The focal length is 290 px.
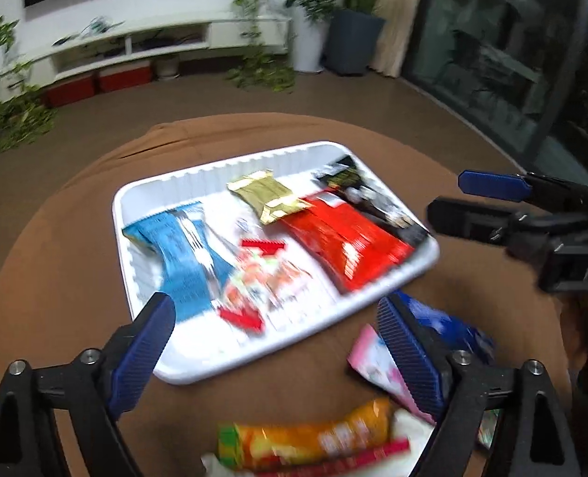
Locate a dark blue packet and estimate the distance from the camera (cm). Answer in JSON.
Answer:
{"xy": [447, 326], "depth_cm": 21.0}

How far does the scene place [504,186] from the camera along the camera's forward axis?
17.1cm

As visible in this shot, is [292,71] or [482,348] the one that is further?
[292,71]

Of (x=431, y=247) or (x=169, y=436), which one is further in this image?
(x=431, y=247)

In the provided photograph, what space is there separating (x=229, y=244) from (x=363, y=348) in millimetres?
151

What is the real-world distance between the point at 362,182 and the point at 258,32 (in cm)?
168.8

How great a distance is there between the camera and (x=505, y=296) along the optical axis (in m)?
0.279

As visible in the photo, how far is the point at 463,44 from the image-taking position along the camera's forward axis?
1810mm

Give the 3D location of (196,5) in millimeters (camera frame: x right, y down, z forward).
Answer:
(-623, -1534, 1359)

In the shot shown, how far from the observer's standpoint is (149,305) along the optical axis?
0.096 metres

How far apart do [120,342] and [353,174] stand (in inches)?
11.44

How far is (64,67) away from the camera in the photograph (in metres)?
1.109

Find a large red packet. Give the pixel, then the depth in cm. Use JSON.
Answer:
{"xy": [350, 238], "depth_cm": 25.0}

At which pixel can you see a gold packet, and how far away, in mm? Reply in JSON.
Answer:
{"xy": [268, 196], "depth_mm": 280}

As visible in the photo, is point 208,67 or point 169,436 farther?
point 208,67

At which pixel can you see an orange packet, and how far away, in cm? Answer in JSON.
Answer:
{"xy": [308, 436], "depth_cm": 15.4}

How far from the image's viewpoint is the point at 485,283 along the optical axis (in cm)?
28.7

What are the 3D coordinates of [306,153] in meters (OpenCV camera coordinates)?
(0.016, -0.104, 0.343)

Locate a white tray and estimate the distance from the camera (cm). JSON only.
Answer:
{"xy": [173, 196], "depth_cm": 28.1}

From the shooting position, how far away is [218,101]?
1.418 meters

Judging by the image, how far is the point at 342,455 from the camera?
147mm

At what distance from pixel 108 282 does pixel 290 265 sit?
0.548 ft

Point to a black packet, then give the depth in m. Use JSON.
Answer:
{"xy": [366, 196], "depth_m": 0.290}
